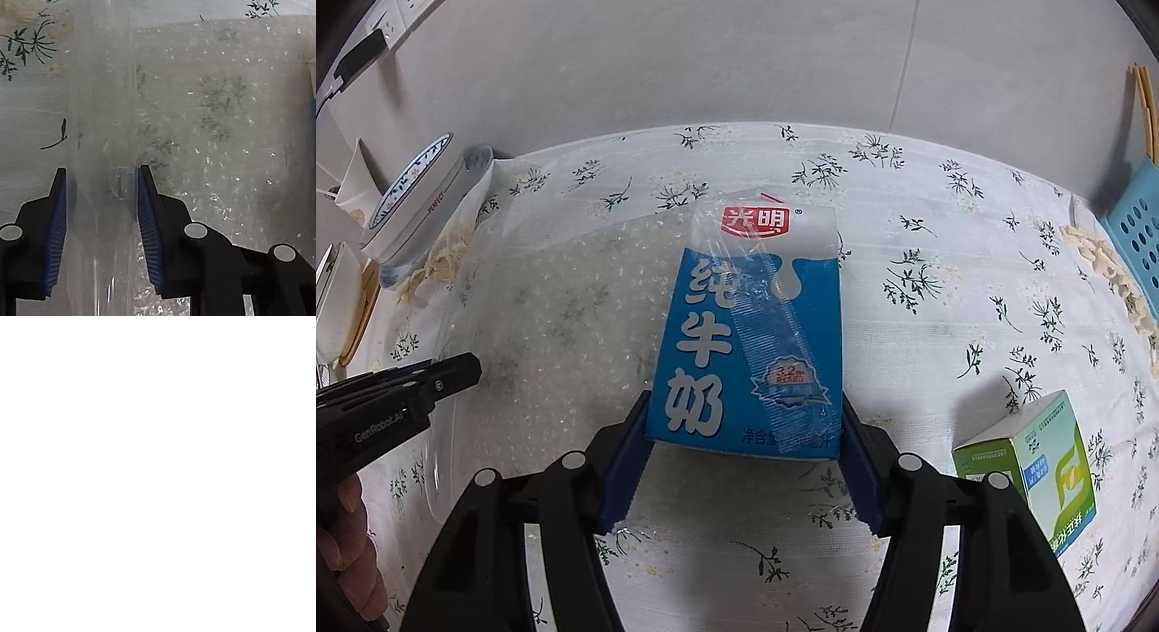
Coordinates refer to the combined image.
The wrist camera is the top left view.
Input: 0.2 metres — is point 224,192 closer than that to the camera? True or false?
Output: True.
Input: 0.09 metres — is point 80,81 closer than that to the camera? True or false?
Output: False.
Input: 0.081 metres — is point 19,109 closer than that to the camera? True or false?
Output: False.
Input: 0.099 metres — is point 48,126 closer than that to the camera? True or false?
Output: False.
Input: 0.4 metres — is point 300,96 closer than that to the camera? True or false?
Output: True.
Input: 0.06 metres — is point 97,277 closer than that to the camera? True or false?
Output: False.
